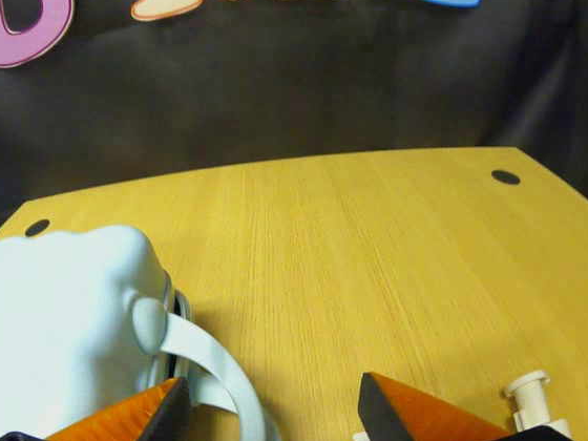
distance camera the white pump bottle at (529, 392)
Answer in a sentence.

It's about 6 in away.

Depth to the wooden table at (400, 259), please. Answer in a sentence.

The camera is 13 in from the wooden table at (400, 259).

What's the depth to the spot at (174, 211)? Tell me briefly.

18 in.

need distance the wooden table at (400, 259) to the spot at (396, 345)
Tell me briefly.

roughly 5 in

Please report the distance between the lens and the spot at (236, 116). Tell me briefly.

Looks like 21 in.

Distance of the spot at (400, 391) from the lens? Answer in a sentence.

It's roughly 5 in from the lens.

